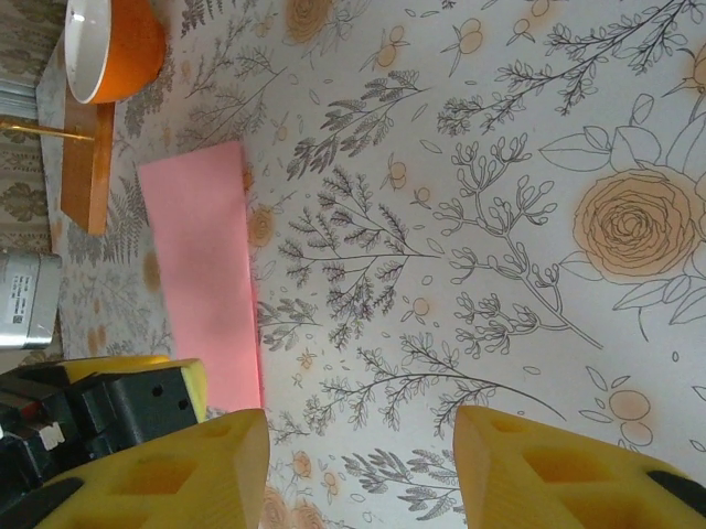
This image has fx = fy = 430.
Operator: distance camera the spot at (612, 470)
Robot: 0.063 m.
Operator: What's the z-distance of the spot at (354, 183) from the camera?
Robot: 0.240 m.
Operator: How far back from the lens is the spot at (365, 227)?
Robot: 0.236 m.
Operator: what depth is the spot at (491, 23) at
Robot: 0.183 m.
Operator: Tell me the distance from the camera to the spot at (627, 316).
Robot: 0.154 m.
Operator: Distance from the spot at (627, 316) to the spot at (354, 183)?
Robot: 0.146 m.
